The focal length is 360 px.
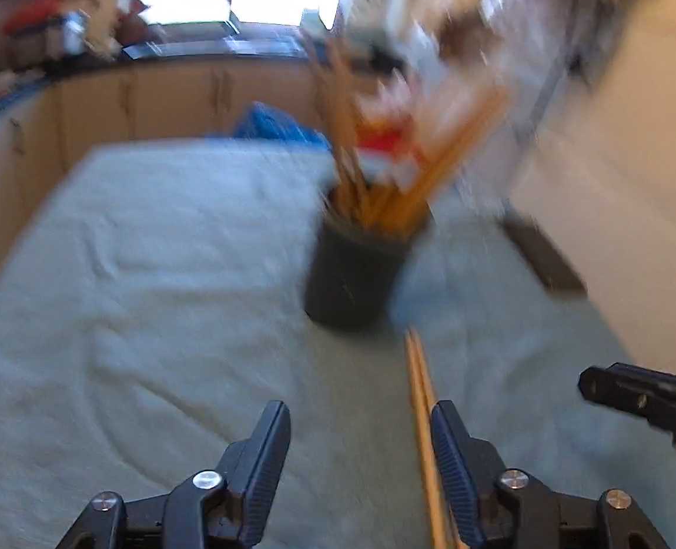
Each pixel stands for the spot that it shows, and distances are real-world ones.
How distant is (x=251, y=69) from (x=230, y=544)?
56.85 inches

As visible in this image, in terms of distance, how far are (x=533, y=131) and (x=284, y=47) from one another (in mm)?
1111

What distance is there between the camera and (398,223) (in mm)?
253

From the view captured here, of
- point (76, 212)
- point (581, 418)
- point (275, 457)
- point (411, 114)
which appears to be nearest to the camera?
point (275, 457)

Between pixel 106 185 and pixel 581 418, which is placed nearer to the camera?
pixel 581 418

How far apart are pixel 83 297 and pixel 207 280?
0.115 m

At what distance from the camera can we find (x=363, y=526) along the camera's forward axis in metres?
0.166

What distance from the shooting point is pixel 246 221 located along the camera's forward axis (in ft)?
1.225

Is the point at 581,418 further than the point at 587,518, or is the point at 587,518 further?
the point at 581,418

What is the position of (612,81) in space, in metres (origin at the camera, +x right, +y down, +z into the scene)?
(0.475, -0.368, 0.437)

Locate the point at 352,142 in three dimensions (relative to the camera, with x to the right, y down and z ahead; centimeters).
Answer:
(0.9, -9.2, 24.0)

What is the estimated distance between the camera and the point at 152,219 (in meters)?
0.350

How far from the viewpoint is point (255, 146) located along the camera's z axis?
0.538 metres

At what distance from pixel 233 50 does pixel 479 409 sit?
1.418m

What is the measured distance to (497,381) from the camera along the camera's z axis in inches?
10.50

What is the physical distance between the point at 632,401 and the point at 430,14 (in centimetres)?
116.7

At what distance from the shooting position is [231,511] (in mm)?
65

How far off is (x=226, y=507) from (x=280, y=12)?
2049 millimetres

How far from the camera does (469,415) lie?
0.237m

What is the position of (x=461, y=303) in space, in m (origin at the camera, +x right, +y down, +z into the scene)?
(0.119, 0.027, 0.336)

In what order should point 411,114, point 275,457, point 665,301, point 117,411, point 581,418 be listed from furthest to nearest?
point 411,114
point 665,301
point 581,418
point 117,411
point 275,457

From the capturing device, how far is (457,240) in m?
0.431
